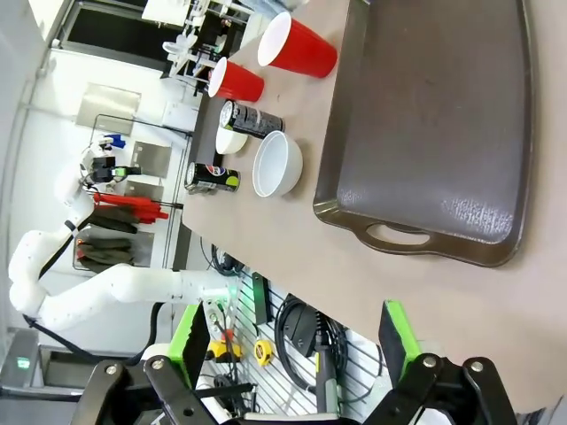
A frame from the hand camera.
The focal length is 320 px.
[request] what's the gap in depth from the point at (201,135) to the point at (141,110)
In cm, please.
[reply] ~254.6 centimetres
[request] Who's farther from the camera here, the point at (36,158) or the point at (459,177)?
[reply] the point at (36,158)
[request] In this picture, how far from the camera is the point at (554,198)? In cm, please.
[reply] ~20.4 centimetres
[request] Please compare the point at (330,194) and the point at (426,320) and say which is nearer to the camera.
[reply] the point at (426,320)
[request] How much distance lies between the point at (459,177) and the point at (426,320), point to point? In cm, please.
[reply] ~14.9 centimetres
